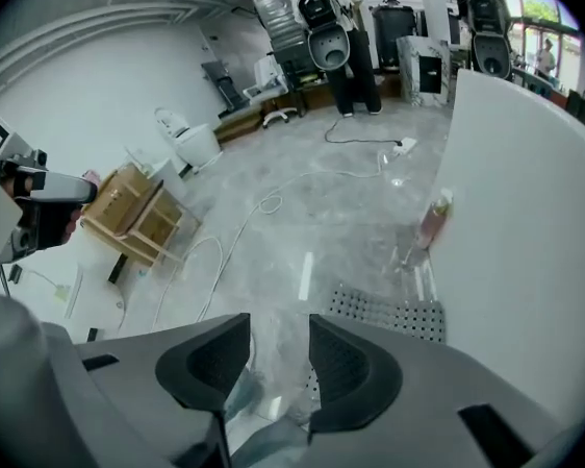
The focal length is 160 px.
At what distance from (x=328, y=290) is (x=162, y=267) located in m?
1.201

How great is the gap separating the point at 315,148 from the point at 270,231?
85.3cm

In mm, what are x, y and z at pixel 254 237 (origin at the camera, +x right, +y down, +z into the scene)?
(-206, 17, 845)

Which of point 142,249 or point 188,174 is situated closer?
point 142,249

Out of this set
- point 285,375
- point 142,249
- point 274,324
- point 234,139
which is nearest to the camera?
point 285,375

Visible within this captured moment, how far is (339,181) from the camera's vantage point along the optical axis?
89.0 cm

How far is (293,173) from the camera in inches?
42.74

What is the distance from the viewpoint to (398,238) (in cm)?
59.6

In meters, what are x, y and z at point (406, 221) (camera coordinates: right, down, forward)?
(0.503, -0.056, 0.624)

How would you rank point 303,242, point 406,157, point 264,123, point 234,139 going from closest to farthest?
point 303,242, point 406,157, point 264,123, point 234,139

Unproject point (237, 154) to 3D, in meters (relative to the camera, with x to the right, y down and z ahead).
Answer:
(-0.646, -0.954, 1.735)

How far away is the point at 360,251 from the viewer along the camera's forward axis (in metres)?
0.616

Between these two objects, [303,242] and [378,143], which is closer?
[303,242]

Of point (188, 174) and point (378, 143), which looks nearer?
point (378, 143)

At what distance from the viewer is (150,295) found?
866 millimetres

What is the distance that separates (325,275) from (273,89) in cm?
238.2

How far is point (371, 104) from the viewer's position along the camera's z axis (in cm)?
132.5

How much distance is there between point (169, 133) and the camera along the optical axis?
1.735m

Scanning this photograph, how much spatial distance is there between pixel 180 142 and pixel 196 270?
2.009 metres

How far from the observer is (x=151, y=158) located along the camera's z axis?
1659mm

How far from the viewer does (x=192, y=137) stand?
5.626 ft

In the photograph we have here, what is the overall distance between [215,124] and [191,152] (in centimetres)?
132.9

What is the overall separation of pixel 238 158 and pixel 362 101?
1.786m
